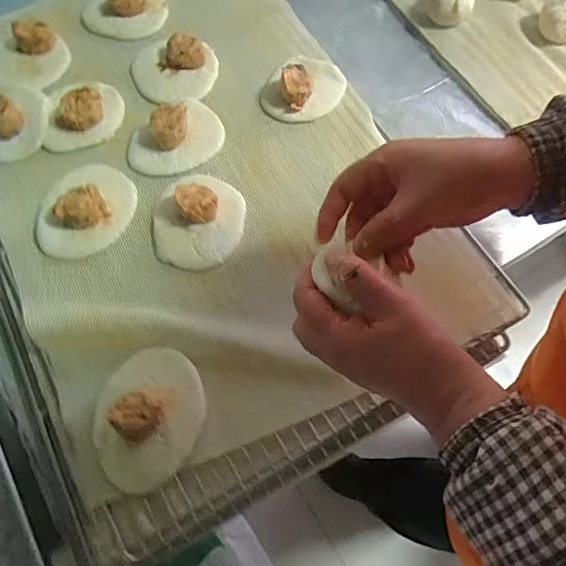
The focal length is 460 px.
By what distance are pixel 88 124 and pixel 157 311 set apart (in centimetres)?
22.2

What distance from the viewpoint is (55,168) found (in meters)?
0.474

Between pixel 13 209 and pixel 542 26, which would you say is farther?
pixel 542 26

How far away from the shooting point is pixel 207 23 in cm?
56.6

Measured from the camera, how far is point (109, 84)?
507 mm

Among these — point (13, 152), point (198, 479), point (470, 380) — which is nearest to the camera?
point (470, 380)

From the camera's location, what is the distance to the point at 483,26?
570mm

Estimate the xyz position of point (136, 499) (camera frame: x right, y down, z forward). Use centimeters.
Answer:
(-11.3, 16.8, 35.8)

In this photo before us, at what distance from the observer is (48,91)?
503 mm

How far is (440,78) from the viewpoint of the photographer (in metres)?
0.555

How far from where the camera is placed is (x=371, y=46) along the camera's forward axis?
0.585 meters

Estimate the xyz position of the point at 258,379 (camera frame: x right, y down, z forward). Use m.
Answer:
(-0.020, 0.081, 0.386)

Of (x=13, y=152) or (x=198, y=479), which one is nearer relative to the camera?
(x=198, y=479)

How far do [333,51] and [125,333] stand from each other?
42.9 cm

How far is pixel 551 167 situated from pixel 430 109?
0.287m

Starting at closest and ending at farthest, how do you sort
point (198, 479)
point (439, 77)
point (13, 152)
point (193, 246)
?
point (198, 479) → point (193, 246) → point (13, 152) → point (439, 77)

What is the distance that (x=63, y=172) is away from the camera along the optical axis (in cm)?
47.1

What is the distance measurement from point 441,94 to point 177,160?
12.51 inches

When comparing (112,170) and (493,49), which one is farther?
(493,49)

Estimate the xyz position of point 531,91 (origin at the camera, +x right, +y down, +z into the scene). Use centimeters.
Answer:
(29.0, -22.3, 53.9)

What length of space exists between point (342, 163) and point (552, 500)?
36.4 cm

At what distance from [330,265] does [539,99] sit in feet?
1.363

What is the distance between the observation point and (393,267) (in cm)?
30.8
